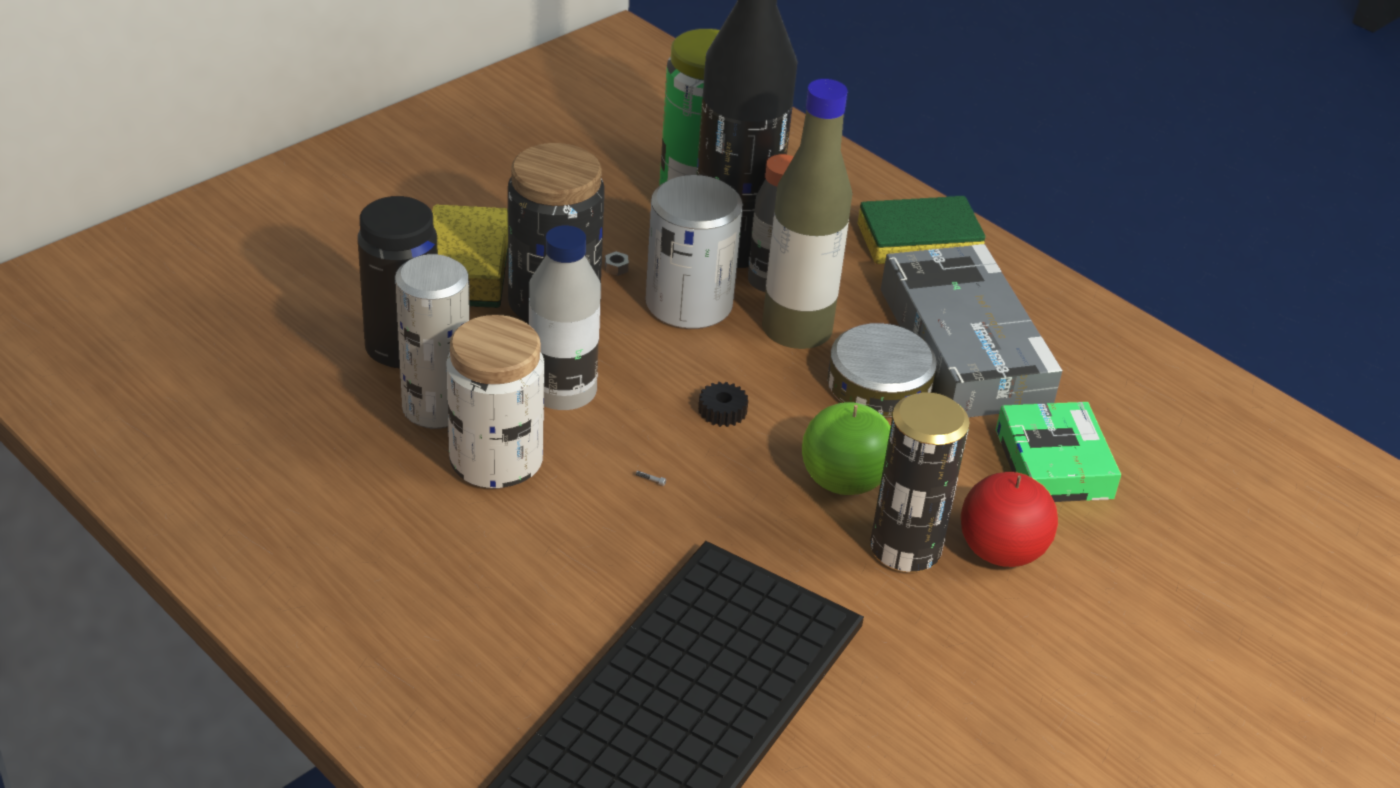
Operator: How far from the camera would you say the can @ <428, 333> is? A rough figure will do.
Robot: Close to 4 ft.
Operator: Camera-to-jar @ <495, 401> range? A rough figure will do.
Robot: Somewhere near 4 ft.
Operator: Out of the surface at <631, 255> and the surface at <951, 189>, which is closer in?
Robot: The surface at <631, 255> is closer to the camera.
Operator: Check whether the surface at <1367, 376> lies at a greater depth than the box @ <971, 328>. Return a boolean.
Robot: true
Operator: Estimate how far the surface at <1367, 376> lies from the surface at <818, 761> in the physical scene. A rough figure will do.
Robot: Roughly 7 ft.
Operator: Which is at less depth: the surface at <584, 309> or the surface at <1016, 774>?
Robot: The surface at <1016, 774> is closer.
